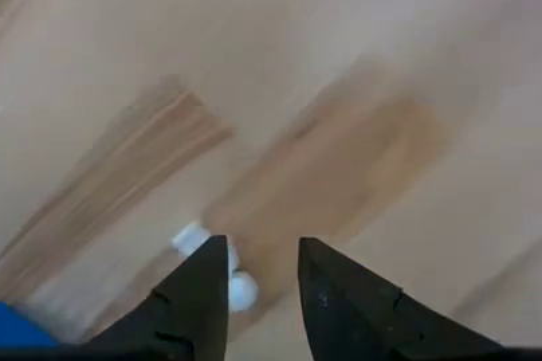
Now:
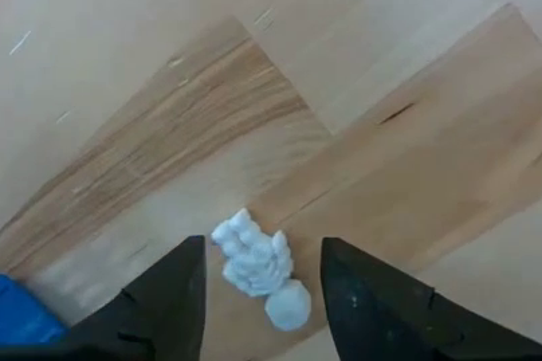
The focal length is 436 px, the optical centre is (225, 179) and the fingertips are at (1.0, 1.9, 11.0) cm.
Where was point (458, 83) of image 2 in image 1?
[341, 107]
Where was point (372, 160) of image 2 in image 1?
[288, 169]
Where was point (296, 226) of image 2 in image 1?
[238, 228]
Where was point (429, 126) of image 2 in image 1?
[326, 139]
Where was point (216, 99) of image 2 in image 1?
[166, 135]
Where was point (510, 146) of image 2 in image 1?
[382, 149]
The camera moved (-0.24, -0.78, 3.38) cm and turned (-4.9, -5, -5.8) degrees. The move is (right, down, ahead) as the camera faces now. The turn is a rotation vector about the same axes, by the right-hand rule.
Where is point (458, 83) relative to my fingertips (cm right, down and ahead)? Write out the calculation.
Same point in image 1: (341, 107)
Lens distortion: small
Corrected for the turn = (341, 107) rotated by (4.9, 5, 5.8) degrees = (394, 80)
Shift in x = 394 - 458 = -64 px
Pixels from centre = 394 - 225 = 169 px
Depth = (focal length × move right - pixels from centre × move ahead) / shift = (436 × (-0.24) - 169 × 3.38) / (-64) = (-104.64 - 571.22) / (-64) = -675.86 / (-64) = 10.6 cm
Right of the camera = (x - centre x) × depth / focal length = (458 - 225) × 10.6 / 436 = 5.7 cm
Down from the camera = (y - centre y) × depth / focal length = (83 - 179) × 10.6 / 436 = -2.3 cm
Offset = (right, down, depth) - fingertips = (5.7, -2.3, 10.6) - (1.0, 1.9, 11.0) = (4.7, -4.2, -0.4) cm
Is that point where the fingertips would close? no
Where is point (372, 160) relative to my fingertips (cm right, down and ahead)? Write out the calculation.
Same point in image 1: (288, 169)
Lens distortion: small
Corrected for the turn = (288, 169) rotated by (4.9, 5, 5.8) degrees = (330, 140)
Shift in x = 330 - 372 = -42 px
Pixels from centre = 330 - 225 = 105 px
Depth = (focal length × move right - pixels from centre × move ahead) / shift = (436 × (-0.24) - 105 × 3.38) / (-42) = (-104.64 - 354.9) / (-42) = -459.54 / (-42) = 10.9 cm
Right of the camera = (x - centre x) × depth / focal length = (372 - 225) × 10.9 / 436 = 3.7 cm
Down from the camera = (y - centre y) × depth / focal length = (160 - 179) × 10.9 / 436 = -0.5 cm
Offset = (right, down, depth) - fingertips = (3.7, -0.5, 10.9) - (1.0, 1.9, 11.0) = (2.7, -2.4, -0.1) cm
Is that point where the fingertips would close? no
